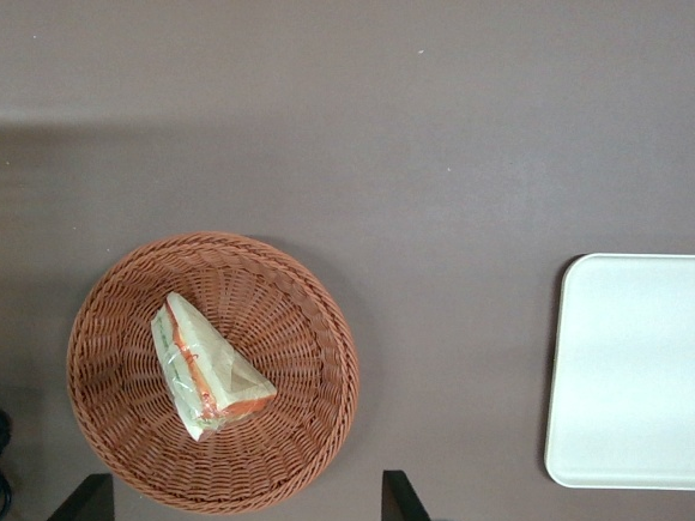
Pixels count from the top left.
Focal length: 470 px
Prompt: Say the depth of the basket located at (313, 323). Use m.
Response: approx. 0.487 m

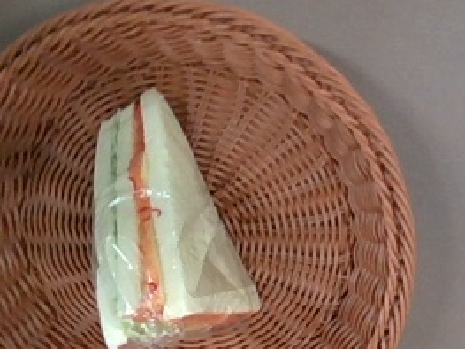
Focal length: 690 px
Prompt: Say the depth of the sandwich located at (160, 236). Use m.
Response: approx. 0.350 m

